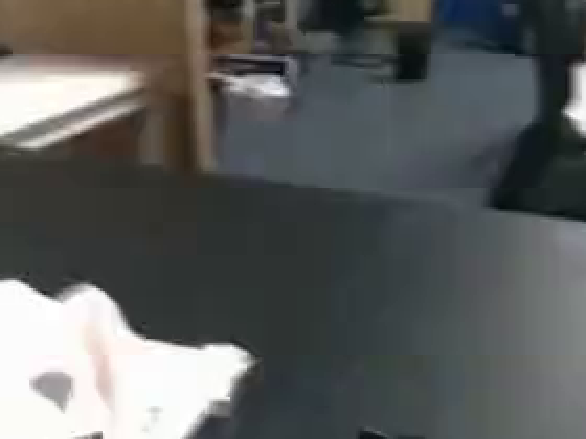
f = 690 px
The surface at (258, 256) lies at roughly 19.5 in from the camera.
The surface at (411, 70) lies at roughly 213.7 in from the camera.
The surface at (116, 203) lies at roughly 23.2 in from the camera.
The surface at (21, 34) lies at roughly 63.4 in from the camera.
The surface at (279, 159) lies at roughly 139.5 in from the camera.
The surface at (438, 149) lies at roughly 148.1 in from the camera.
